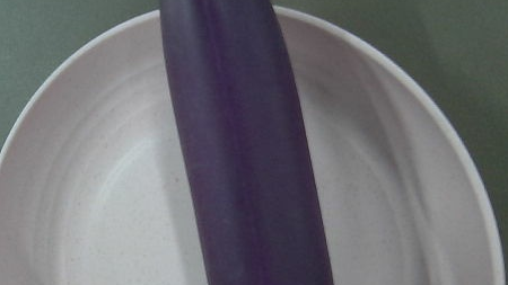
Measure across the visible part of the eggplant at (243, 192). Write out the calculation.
Actual size ~ 3.8 cm
Edge pixels: (193, 202), (314, 179)
Size in pixels = sqrt((314 - 193)**2 + (202 - 179)**2) = 123 px
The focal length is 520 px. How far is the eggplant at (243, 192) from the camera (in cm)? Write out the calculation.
Distance = focal length * actual size / size in pixels = 520 * 3.8 / 123 = 16.1 cm
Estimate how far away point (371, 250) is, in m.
0.193
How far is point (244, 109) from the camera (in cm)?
15.6
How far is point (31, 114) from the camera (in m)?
0.224
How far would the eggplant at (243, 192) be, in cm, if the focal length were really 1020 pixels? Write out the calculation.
Distance = focal length * actual size / size in pixels = 1020 * 3.8 / 123 = 31.5 cm
